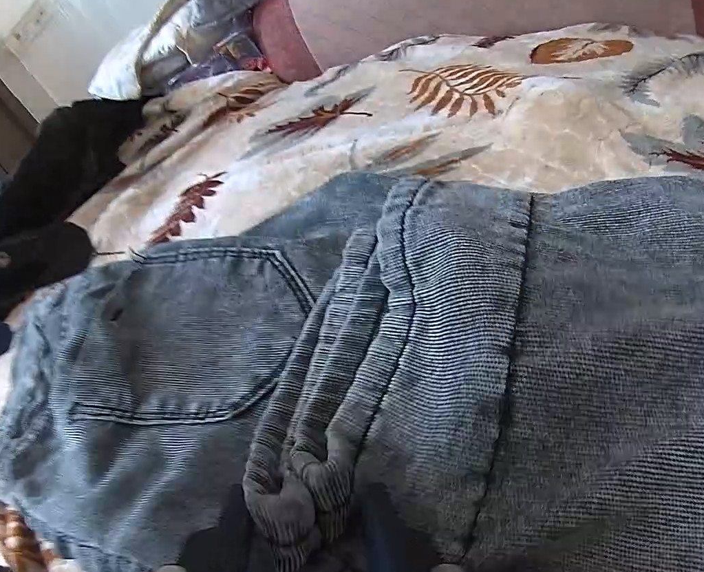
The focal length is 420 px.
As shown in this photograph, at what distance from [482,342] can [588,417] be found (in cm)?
4.0

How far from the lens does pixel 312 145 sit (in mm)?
368

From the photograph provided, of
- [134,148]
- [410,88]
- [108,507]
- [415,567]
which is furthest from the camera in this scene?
[134,148]

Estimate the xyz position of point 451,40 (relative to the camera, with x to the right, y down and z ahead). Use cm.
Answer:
(13.9, -33.6, 49.1)

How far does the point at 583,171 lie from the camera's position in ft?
0.72

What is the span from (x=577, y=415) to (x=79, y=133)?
78.5 centimetres

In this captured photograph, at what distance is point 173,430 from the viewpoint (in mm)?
160

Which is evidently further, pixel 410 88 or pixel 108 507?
pixel 410 88

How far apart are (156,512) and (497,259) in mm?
151

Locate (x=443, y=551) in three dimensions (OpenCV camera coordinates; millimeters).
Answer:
(25, 65, 90)

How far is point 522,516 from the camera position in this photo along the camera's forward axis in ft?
0.29

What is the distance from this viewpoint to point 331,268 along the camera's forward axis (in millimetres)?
205

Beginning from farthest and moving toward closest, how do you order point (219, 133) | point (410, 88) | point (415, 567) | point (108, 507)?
point (219, 133) → point (410, 88) → point (108, 507) → point (415, 567)

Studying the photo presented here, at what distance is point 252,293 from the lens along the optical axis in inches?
8.09

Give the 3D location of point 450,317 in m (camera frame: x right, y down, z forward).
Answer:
(0.033, 0.010, 0.137)

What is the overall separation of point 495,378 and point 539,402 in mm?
15

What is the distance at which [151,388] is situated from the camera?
7.03 inches

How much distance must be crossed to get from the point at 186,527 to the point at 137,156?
66.5cm

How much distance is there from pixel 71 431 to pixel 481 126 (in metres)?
0.33

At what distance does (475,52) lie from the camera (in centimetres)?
41.8

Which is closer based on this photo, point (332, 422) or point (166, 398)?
point (332, 422)

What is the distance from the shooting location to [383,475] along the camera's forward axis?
11.7 cm

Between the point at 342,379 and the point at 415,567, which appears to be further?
the point at 342,379
